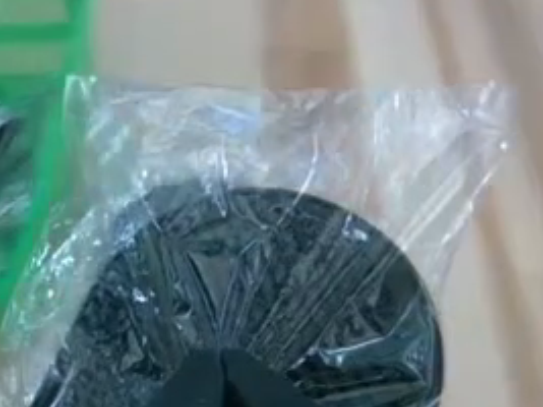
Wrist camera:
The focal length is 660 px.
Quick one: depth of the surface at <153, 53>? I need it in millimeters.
The surface at <153, 53> sits about 313 millimeters away.
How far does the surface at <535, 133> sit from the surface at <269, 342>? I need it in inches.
They're about 8.1 inches apart.
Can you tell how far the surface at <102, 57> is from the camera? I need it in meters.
Approximately 0.311 meters.
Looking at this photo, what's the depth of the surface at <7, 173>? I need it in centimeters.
I'd say 24.9 centimeters.
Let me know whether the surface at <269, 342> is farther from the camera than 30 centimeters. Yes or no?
No.
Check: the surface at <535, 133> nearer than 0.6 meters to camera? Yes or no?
Yes.
